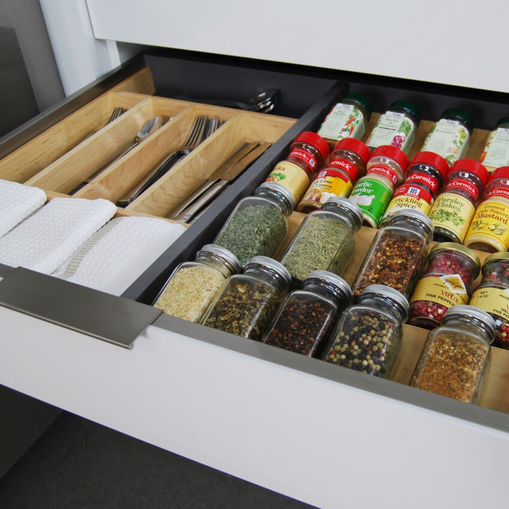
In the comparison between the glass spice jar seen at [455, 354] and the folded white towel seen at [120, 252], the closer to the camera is the glass spice jar.
